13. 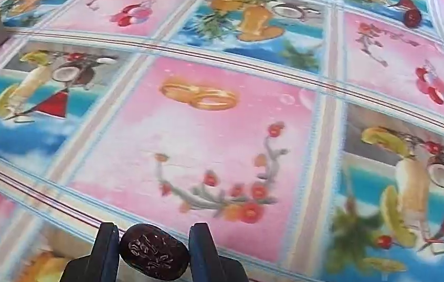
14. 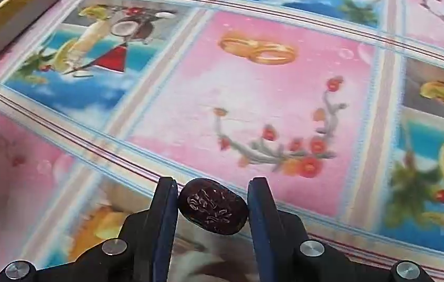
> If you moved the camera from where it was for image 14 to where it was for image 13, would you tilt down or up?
up
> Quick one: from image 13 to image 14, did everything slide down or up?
up
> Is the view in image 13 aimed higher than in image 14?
yes
